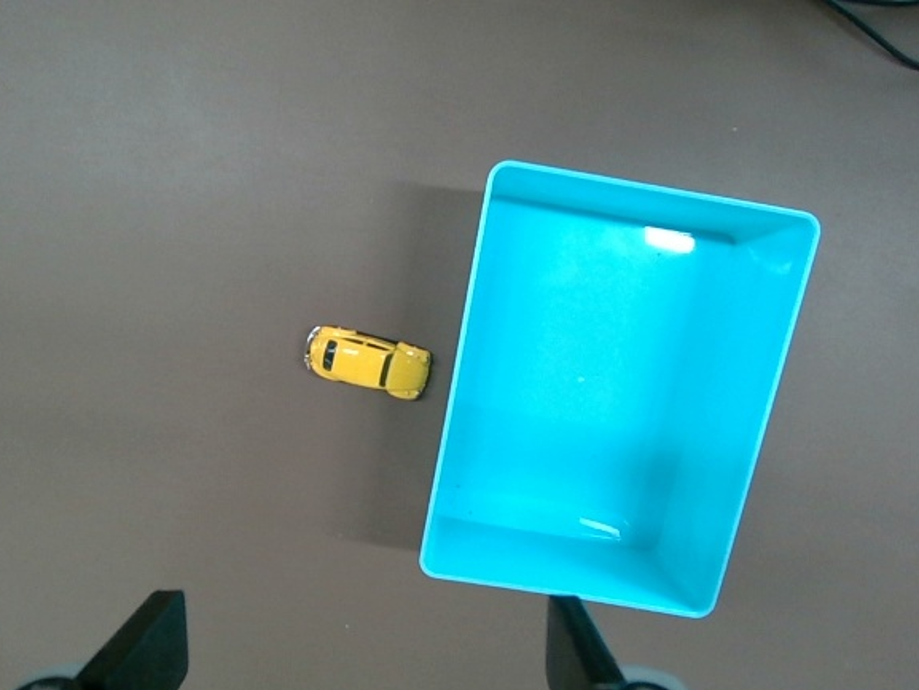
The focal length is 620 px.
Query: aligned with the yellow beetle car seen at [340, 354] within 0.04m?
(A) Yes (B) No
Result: (B)
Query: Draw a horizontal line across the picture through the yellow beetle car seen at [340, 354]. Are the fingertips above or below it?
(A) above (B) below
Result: (B)
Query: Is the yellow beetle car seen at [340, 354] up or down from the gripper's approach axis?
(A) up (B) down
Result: (A)
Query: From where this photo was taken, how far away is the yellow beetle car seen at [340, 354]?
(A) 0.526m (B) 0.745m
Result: (A)
